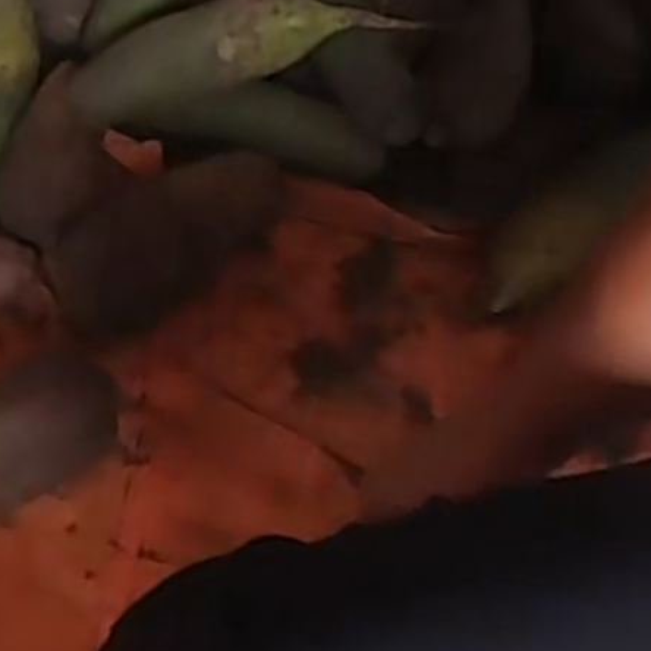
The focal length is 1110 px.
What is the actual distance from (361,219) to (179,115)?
0.481ft

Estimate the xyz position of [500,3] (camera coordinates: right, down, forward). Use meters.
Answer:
(0.125, -0.229, 0.773)

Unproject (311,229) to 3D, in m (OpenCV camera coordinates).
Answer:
(-0.010, -0.068, 0.784)

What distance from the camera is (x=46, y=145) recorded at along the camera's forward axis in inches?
29.09

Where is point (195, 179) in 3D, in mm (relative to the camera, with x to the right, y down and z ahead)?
(-91, -102, 768)

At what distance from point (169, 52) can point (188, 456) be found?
25.9 cm

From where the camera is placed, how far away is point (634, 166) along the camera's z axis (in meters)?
0.78

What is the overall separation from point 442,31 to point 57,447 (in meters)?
0.38

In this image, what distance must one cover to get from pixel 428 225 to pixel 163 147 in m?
0.20

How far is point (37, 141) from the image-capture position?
745mm

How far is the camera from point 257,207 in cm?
78.3

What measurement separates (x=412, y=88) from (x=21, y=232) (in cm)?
28.9

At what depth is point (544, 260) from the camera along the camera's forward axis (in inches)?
28.52

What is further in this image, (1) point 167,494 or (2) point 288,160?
(2) point 288,160

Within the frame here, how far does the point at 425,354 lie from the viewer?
753mm

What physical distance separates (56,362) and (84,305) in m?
0.07

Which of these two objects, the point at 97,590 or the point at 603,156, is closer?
the point at 97,590

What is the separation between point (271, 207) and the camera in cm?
78.3

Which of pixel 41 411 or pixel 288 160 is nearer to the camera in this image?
pixel 41 411

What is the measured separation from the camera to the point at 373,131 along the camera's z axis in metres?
0.76

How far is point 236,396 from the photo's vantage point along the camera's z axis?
732mm
